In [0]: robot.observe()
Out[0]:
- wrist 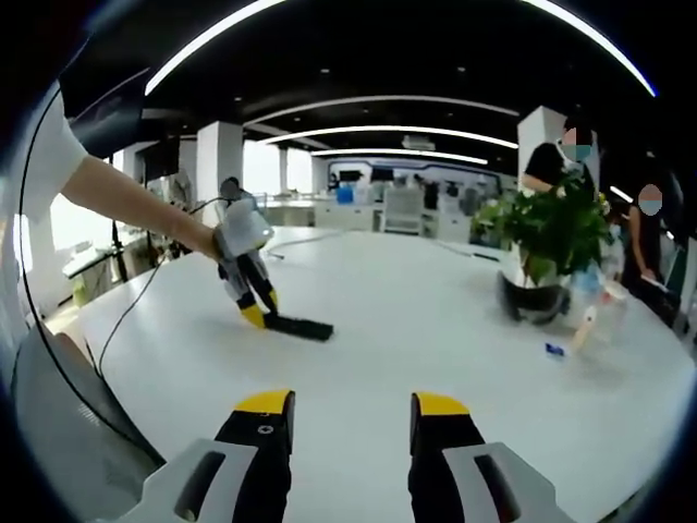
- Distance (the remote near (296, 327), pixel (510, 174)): 6.5 metres
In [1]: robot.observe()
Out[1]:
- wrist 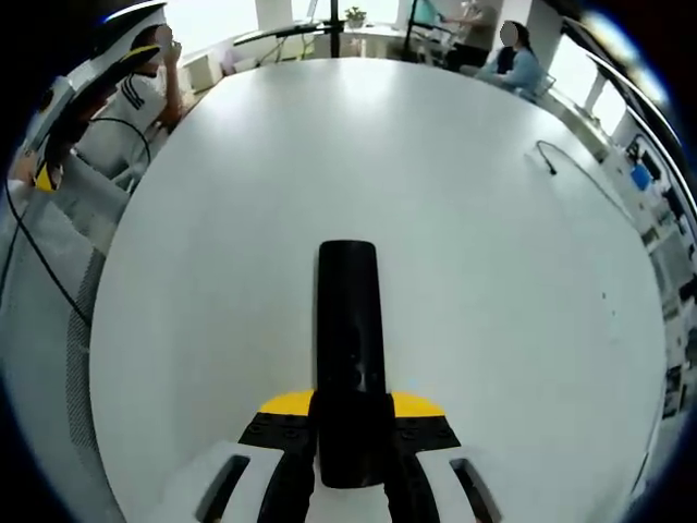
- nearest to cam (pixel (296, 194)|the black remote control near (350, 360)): The black remote control near (350, 360)
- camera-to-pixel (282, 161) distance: 0.2 metres
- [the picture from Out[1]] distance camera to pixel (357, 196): 0.2 metres
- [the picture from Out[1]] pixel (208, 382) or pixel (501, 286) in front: Pixel (208, 382)
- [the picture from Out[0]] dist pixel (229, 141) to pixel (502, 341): 4.4 metres
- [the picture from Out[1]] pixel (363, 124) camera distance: 0.2 metres
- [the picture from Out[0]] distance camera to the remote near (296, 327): 0.4 metres
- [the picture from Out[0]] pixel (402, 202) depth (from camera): 2.4 metres
